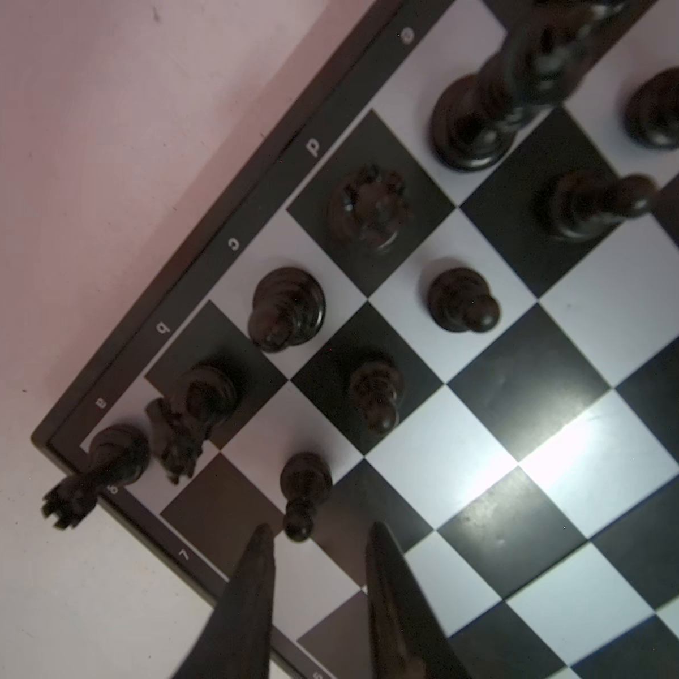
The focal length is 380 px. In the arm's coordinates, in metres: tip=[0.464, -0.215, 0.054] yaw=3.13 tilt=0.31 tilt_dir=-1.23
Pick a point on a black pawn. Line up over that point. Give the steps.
Black pawn: pixel (303, 491)
Going straight down, the gripper lands at: (313, 545)
Offset right in the picture ≈ -0.004 m
Offset up in the picture ≈ 0.008 m
Picture right, in the arm's axes = (cos(yaw), sin(yaw)) = (cos(3.13), sin(3.13)) = (-1.000, 0.012)
Picture up, in the arm's axes = (-sin(yaw), cos(yaw)) = (-0.012, -1.000)
Move = offset right · picture right + offset up · picture up = -0.004 · (-1.000, 0.012) + 0.008 · (-0.012, -1.000) = (0.004, -0.008) m
New position = tip + move = (0.464, -0.215) + (0.004, -0.008) = (0.468, -0.223) m
Length of the move = √(0.004² + (-0.008)²) = 0.009 m
Already lined up (within 0.02 m)? 0.009 < 0.02, so yes
